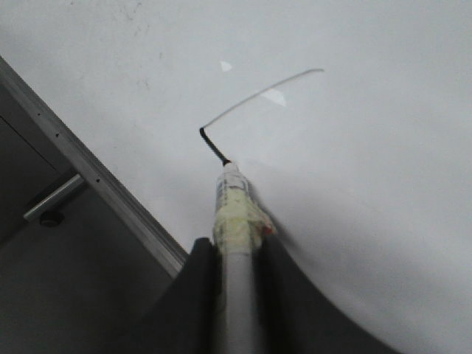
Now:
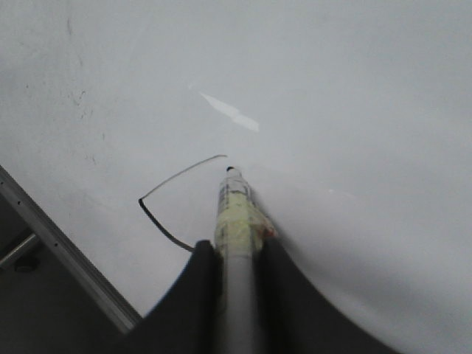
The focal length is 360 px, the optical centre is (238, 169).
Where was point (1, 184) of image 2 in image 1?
[38, 115]
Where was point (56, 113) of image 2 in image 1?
[104, 31]
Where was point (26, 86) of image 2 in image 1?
[71, 2]
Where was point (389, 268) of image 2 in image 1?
out of view
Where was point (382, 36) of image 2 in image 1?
out of view
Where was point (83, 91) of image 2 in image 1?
[139, 3]
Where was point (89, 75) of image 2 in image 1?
out of view
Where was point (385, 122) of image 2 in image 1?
out of view
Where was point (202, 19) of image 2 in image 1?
out of view
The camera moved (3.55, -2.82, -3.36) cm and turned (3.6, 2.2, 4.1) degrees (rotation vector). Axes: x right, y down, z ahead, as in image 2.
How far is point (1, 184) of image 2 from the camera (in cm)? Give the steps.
In image 1: (38, 115)
Lens distortion: small
Without the rotation = (38, 115) rotated by (-3.6, -2.2, -4.1) degrees = (18, 152)
Parallax in y = 152 - 184 = -32 px
Pixels from centre = 152 - 169 = -17 px
Depth = (focal length * move down - pixels from centre * move ahead) / parallax = (360 * (-2.82) - (-17) * (-3.36)) / (-32) = (-1015.2 - 57.12) / (-32) = -1072.32 / (-32) = 33.5 cm
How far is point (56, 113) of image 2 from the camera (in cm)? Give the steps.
In image 1: (104, 31)
Lens distortion: small
Without the rotation = (104, 31) rotated by (-3.6, -2.2, -4.1) degrees = (82, 65)
Parallax in y = 65 - 113 = -48 px
Pixels from centre = 65 - 169 = -104 px
Depth = (focal length * move down - pixels from centre * move ahead) / parallax = (360 * (-2.82) - (-104) * (-3.36)) / (-48) = (-1015.2 - 349.44) / (-48) = -1364.64 / (-48) = 28.4 cm
